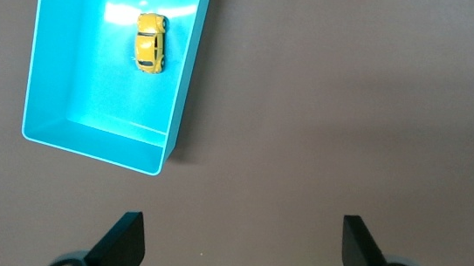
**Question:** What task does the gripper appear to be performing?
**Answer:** The gripper appears to be engaged in placing a toy car into a container or retrieving it from one.

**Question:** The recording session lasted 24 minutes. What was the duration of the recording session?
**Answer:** The recording session lasted 24 minutes.

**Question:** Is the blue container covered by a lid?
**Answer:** No, it is open.

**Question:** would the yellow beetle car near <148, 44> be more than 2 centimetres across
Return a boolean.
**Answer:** true

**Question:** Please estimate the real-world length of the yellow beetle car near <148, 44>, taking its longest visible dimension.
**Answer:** approx. 10.3 centimetres

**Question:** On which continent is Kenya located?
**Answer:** Africa.

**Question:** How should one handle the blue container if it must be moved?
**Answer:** Hold it by its rim and keep it level so that its contents do not slide.

